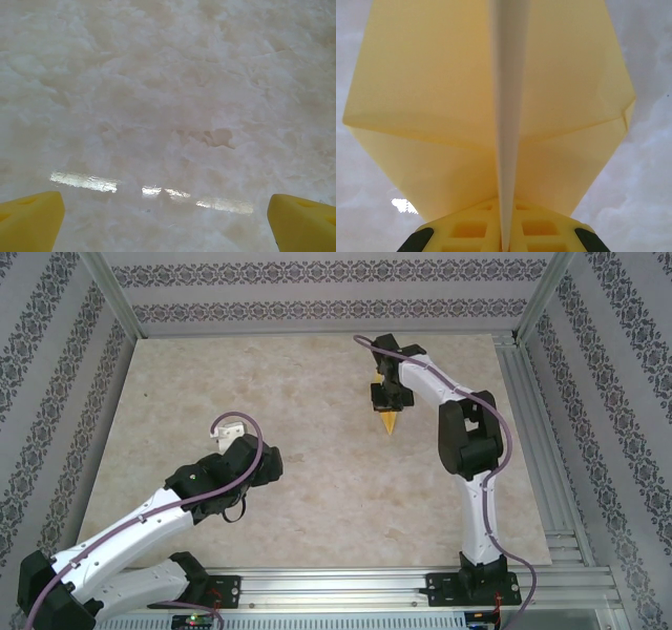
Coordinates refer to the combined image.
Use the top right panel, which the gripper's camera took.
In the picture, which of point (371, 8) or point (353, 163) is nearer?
point (371, 8)

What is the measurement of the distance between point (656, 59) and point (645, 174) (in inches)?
2.53

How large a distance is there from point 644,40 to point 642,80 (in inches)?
0.77

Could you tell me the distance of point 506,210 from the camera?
0.078m

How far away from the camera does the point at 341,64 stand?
10.1 cm

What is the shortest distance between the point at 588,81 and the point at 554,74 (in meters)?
0.019

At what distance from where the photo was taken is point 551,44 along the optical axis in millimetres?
107

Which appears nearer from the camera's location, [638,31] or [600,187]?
[638,31]

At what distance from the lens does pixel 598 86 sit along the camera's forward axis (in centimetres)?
11.2

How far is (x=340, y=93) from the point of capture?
10.5cm

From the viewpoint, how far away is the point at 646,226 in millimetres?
130

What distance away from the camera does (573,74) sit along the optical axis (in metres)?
0.110

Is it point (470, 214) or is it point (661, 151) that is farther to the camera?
point (661, 151)

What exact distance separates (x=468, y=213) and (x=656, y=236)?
0.131m

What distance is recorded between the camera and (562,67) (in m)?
0.109

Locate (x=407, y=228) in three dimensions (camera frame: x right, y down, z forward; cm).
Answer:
(-6.1, 6.3, 12.8)

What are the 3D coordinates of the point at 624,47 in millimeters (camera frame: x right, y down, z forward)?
(59, -40, 101)

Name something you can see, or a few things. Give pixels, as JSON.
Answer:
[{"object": "paper plane", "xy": [430, 99]}]
